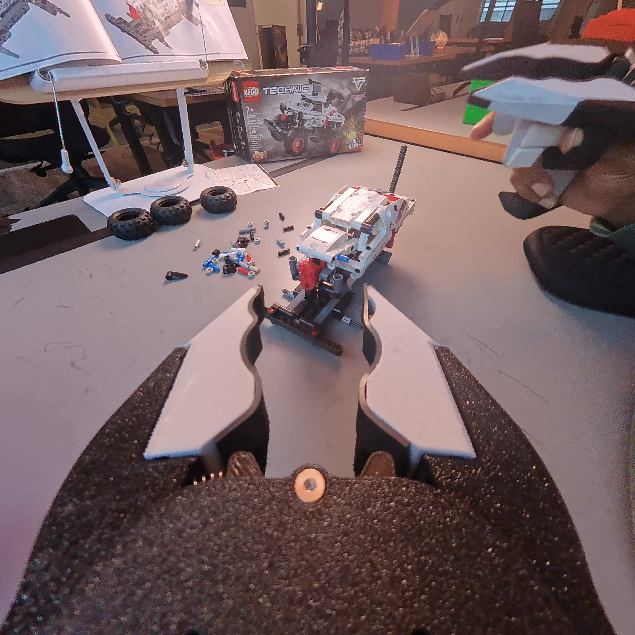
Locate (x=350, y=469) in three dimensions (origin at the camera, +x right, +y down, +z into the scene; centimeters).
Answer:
(2.1, 9.9, 17.4)

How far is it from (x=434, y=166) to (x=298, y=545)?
2.218 ft

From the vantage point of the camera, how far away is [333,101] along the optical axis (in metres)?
0.54

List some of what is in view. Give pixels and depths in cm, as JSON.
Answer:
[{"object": "white stand", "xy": [136, 73], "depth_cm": 33.8}, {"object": "grey table", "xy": [103, 326], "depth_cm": 25.9}]

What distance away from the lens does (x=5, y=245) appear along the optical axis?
0.36m

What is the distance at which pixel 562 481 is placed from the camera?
0.17m

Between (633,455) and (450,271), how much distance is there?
0.687 ft

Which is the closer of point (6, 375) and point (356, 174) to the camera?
point (6, 375)

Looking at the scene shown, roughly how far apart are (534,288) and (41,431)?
0.47 m

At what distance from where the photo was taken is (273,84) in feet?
1.62

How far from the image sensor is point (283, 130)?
54.7cm

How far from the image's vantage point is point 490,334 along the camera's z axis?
0.25 metres

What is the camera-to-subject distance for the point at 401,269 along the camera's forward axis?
321 mm

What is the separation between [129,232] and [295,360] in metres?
0.30

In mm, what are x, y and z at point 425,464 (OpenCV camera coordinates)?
(25, 34, 62)

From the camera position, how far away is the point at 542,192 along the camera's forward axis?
9.75 inches

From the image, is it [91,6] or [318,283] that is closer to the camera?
[318,283]

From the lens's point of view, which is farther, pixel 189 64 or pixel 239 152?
pixel 239 152
